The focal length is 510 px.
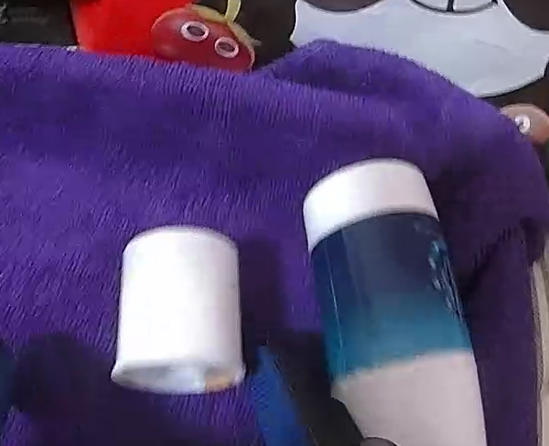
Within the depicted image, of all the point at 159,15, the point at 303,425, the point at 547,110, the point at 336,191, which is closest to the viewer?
the point at 303,425

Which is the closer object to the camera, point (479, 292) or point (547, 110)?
point (479, 292)

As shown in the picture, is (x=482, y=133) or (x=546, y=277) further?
(x=546, y=277)

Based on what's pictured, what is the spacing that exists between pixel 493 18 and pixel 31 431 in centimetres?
16.9

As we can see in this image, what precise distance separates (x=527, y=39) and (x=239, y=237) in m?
0.11

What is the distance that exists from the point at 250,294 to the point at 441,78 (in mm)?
80

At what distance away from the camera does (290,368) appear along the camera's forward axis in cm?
10.3

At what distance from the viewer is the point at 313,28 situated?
0.460 ft

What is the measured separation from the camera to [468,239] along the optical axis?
0.428ft

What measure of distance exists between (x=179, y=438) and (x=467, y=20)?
0.14 m

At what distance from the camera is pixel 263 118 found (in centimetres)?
13.2

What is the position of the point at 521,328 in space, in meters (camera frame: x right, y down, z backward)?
(0.063, 0.025, -0.116)

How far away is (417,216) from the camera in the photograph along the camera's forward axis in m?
0.12

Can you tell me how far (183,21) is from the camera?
143 mm

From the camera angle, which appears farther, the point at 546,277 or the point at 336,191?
the point at 546,277

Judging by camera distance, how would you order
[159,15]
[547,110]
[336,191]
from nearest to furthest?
[336,191] → [159,15] → [547,110]

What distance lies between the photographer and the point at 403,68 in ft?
0.45

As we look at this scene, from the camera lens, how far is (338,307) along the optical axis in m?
0.11

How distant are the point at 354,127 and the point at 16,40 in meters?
0.13

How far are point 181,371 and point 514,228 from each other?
0.300 feet

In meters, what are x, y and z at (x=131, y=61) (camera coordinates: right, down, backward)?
(-0.037, -0.044, -0.130)

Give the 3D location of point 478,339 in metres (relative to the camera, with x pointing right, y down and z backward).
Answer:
(0.053, 0.028, -0.121)

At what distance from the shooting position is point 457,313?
11.3 centimetres
